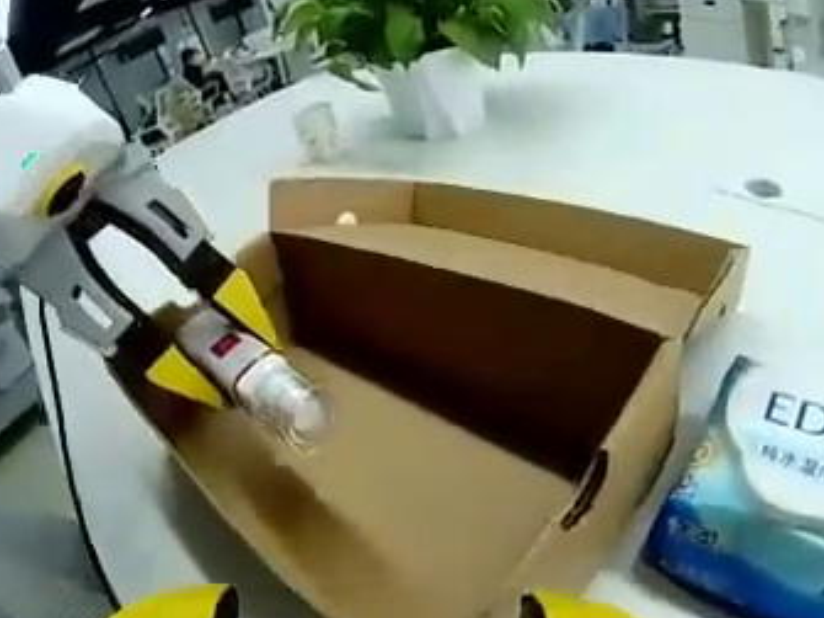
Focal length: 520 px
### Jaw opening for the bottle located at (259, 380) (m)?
0.030m

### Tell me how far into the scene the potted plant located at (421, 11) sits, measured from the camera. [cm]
54.9cm

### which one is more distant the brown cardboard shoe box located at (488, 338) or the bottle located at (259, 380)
the brown cardboard shoe box

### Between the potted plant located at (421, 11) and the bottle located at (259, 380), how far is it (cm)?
55.9cm

